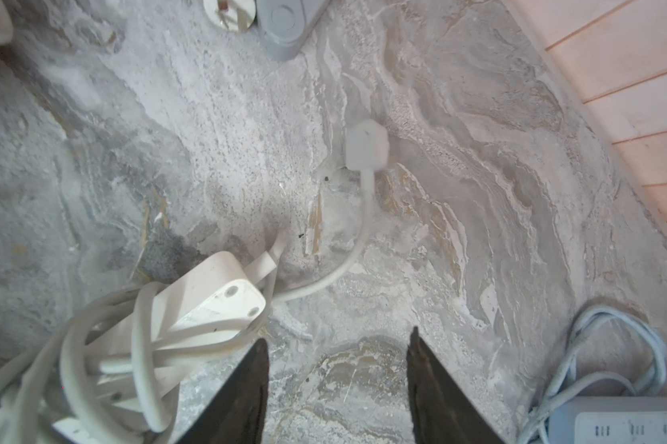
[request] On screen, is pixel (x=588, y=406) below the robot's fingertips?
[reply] yes
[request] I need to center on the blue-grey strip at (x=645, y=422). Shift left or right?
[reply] right
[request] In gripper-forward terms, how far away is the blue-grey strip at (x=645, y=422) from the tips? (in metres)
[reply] 0.079 meters
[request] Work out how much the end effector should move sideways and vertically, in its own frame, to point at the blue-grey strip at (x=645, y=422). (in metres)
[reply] right 0.285 meters / down 0.198 meters
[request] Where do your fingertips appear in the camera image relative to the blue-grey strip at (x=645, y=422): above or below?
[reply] above
